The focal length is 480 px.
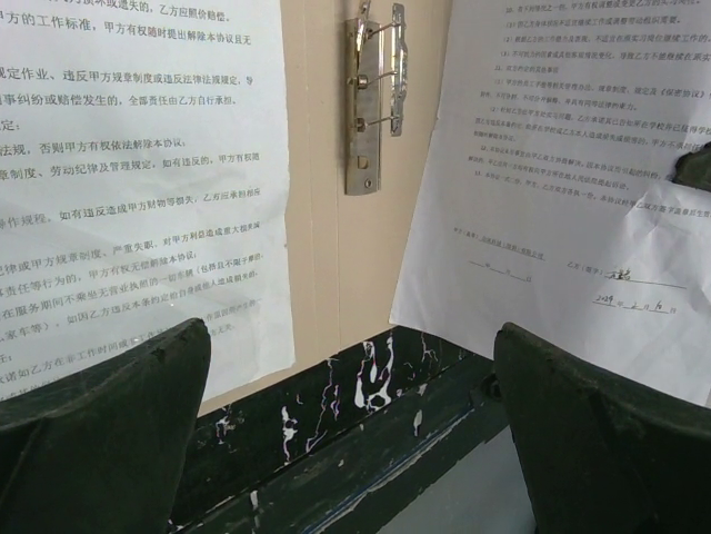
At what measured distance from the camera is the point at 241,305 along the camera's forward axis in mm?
257

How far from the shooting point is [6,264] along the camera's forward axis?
181 mm

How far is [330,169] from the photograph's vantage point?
0.918 ft

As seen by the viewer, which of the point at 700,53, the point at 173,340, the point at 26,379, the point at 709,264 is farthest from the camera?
the point at 709,264

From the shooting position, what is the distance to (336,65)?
10.40 inches

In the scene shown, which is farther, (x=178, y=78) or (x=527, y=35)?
(x=527, y=35)

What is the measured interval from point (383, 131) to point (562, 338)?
0.168m

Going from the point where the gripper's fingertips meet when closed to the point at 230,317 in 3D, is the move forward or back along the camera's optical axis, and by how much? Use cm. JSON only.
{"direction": "forward", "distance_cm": 10.6}

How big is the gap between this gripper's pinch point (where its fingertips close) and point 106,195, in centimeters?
12.3

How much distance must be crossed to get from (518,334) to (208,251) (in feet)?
0.526

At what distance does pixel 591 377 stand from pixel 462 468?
456mm

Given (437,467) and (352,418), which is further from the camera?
(437,467)

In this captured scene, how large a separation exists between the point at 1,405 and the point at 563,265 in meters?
0.273

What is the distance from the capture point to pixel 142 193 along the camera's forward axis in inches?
8.22

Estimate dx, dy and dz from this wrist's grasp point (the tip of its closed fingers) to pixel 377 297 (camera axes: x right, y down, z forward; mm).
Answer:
(17, 2, 187)

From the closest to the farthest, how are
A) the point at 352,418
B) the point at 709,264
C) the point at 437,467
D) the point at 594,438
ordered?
1. the point at 594,438
2. the point at 709,264
3. the point at 352,418
4. the point at 437,467

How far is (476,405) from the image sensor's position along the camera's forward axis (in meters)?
0.490

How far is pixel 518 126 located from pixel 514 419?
0.707 ft

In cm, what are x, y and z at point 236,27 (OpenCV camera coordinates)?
(-5.4, -10.9, 21.9)

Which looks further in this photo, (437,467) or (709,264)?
(437,467)

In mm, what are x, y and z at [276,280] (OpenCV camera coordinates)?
(-44, 8, 269)

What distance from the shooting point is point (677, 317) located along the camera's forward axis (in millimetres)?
265

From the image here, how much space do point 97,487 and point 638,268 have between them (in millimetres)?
272

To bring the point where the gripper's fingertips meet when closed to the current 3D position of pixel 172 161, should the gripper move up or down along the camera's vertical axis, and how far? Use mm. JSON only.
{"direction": "up", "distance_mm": 66}

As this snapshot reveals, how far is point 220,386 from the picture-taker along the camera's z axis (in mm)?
261

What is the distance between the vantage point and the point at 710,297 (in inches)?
10.22

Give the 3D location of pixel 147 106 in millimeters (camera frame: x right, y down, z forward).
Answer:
(-87, -67, 201)
